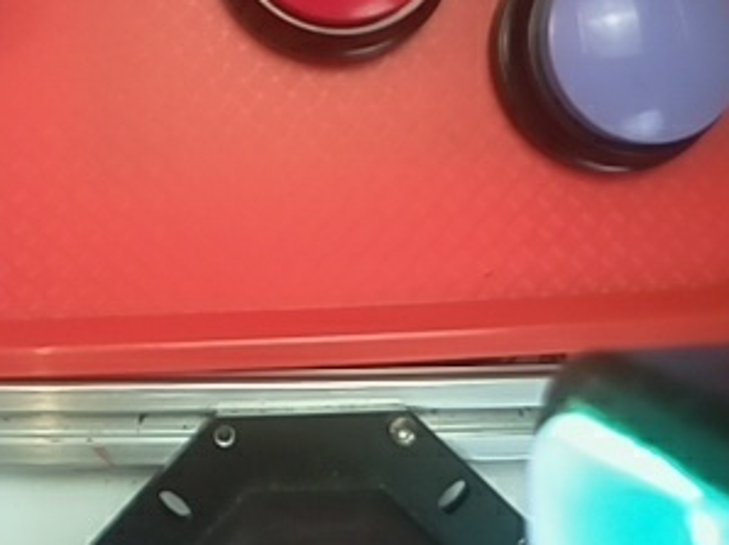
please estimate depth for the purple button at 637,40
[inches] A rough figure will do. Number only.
11
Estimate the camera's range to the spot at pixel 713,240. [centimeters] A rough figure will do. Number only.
32
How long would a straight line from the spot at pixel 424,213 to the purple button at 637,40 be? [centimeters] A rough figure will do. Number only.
9
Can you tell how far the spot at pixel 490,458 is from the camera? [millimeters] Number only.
297
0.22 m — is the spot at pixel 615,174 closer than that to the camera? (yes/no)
no
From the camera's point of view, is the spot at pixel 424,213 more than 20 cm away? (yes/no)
yes
